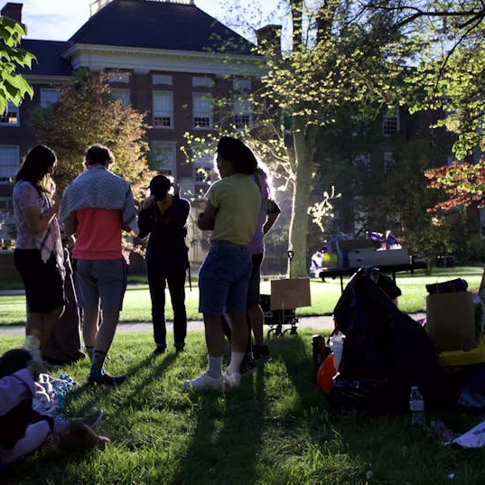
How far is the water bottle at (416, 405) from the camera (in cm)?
482.4
